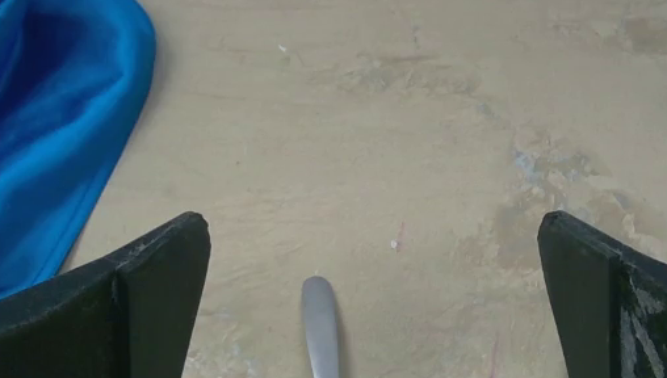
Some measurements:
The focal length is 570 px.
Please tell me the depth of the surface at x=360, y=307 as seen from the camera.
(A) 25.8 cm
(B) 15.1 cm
(A)
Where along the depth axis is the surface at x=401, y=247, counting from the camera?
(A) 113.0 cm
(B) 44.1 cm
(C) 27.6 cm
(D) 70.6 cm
(C)
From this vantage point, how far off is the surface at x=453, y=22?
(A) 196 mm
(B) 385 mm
(B)
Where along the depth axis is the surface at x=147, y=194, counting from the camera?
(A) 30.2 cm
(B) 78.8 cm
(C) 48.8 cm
(A)
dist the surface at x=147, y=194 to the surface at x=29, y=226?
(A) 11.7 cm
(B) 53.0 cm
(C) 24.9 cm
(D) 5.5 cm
(D)
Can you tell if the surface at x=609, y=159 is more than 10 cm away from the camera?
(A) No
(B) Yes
(B)
